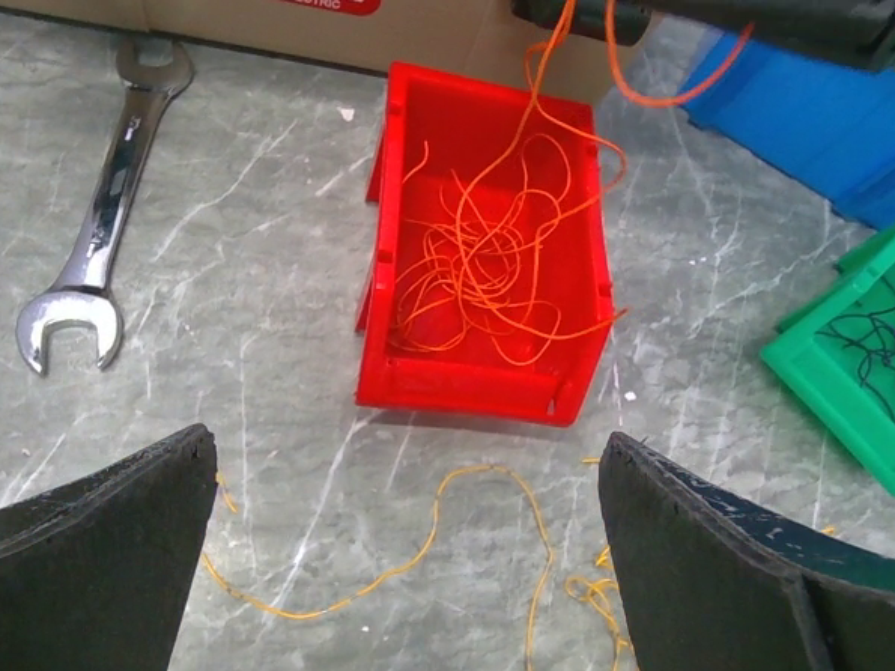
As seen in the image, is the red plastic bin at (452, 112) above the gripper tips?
Yes.
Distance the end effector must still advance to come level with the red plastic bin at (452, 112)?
The fingertips would come level with the red plastic bin after a forward move of 26.4 cm.
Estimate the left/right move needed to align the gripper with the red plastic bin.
For the fingers to line up with the red plastic bin, the hand should shift 1.3 cm right.
